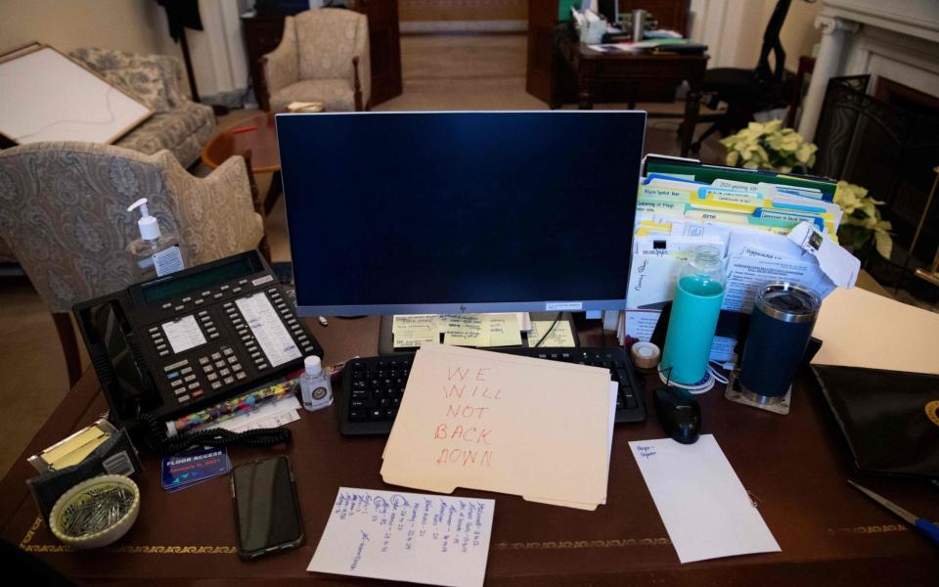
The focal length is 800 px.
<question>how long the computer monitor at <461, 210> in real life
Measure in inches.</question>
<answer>Approximately 19.1 in.</answer>
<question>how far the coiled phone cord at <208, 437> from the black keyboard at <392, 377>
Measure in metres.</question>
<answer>Roughly 0.257 m in a straight line.</answer>
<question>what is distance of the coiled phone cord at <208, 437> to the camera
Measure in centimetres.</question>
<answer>The coiled phone cord at <208, 437> sits about 104.6 cm away.</answer>
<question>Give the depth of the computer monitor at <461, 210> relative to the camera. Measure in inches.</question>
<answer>44.2 in from the camera.</answer>
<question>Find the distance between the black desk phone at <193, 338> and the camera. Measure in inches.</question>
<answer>It's about 44.5 in away.</answer>
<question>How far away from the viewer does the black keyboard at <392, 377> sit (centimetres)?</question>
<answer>The black keyboard at <392, 377> sits about 112.9 cm away.</answer>
